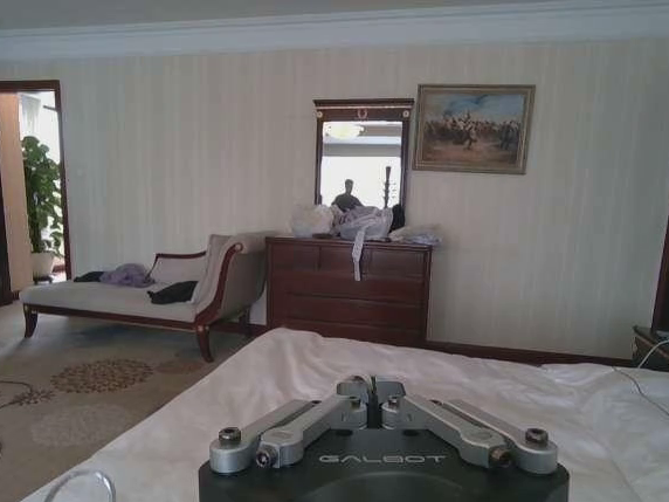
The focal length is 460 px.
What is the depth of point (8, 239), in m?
4.643
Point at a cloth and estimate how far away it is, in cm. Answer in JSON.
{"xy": [130, 274], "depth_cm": 382.6}
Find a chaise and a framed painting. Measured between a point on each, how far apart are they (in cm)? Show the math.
Chaise: pixel (228, 272), depth ≈ 313.7 cm
Framed painting: pixel (473, 128), depth ≈ 333.2 cm
Gap across the image ≈ 202.6 cm
Depth gap = 333.2 − 313.7 = 19.5 cm
Total distance = √(gap across the image² + depth gap²) = √(202.6² + 19.5²) = 203.5 cm
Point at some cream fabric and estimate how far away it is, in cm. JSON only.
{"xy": [96, 297], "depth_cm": 344.4}
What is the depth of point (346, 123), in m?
3.492
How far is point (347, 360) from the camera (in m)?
1.520
